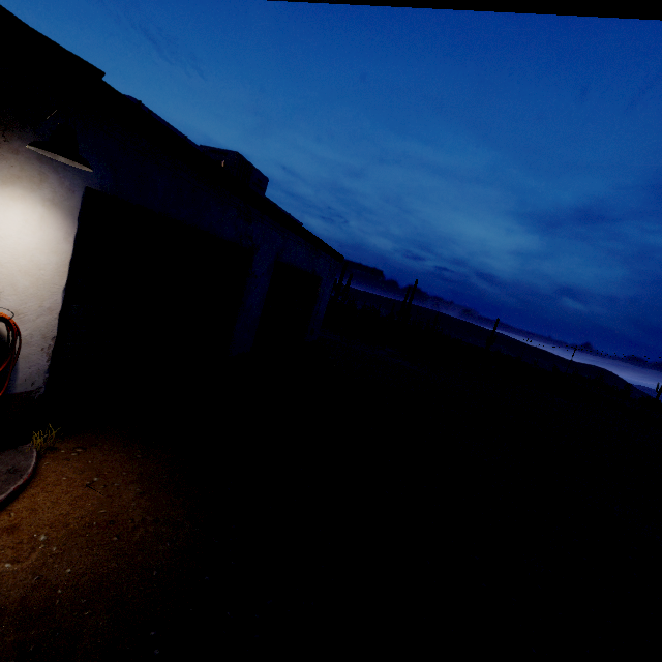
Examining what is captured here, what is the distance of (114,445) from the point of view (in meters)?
4.62

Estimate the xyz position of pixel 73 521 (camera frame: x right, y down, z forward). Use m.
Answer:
(-2.51, 1.86, 3.23)

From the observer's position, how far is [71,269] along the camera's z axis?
391 centimetres

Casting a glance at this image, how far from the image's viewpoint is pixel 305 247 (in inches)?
368

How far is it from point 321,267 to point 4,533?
30.6 ft

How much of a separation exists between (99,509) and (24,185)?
3.29 m

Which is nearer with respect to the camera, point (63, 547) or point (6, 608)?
point (6, 608)

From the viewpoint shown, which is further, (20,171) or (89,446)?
(89,446)

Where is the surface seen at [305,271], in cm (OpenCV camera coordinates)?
(-76, -178, 992)

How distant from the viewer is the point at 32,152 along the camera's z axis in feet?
10.2

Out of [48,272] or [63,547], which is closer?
[63,547]

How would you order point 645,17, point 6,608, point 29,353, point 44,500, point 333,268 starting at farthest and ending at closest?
point 333,268, point 29,353, point 44,500, point 6,608, point 645,17

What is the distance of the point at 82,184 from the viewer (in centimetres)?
357

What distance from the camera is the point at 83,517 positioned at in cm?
330

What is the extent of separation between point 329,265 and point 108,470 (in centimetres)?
903

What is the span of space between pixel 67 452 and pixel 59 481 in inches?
24.2

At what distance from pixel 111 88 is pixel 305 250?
244 inches

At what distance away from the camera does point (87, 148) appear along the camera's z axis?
351cm

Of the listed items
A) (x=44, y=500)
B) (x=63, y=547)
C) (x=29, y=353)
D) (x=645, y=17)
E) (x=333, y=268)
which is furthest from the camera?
(x=333, y=268)

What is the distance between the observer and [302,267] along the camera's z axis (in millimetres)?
9617

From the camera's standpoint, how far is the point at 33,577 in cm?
267

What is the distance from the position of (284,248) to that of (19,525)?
6713 millimetres

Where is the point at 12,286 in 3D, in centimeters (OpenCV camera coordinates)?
(-315, -45, 328)
